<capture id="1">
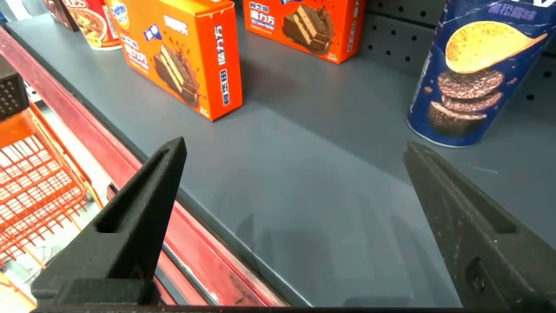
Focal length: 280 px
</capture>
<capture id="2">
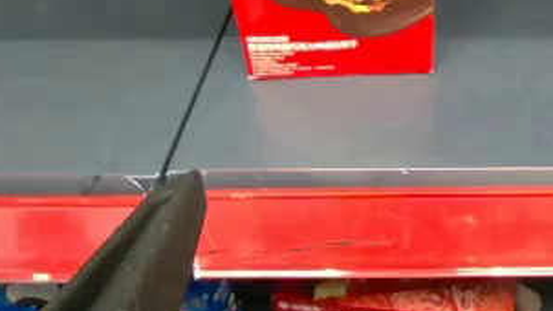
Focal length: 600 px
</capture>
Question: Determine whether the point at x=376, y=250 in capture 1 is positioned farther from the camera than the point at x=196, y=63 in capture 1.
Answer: No

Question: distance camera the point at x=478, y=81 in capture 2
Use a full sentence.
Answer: The point at x=478, y=81 in capture 2 appears at a camera distance of 313 millimetres.

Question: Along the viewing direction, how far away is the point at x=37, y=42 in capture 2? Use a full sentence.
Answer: The distance from the camera to the point at x=37, y=42 in capture 2 comes out to 389 millimetres.

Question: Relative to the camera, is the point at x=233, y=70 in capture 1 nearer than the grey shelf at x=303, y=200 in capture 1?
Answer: No

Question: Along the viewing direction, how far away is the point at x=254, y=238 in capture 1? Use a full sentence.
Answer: Seen from the camera, the point at x=254, y=238 in capture 1 lies at a depth of 207 millimetres.

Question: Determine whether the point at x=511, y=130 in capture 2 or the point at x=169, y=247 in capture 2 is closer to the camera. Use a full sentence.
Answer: Between the point at x=511, y=130 in capture 2 and the point at x=169, y=247 in capture 2, the one more in the foreground is the point at x=169, y=247 in capture 2.

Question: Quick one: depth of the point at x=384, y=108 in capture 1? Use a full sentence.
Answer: The point at x=384, y=108 in capture 1 has a depth from the camera of 316 millimetres.

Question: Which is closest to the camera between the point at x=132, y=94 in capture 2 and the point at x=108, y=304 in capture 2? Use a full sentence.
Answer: For the point at x=132, y=94 in capture 2 versus the point at x=108, y=304 in capture 2, closer to the camera is the point at x=108, y=304 in capture 2.

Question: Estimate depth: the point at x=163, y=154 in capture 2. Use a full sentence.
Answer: Seen from the camera, the point at x=163, y=154 in capture 2 lies at a depth of 296 millimetres.

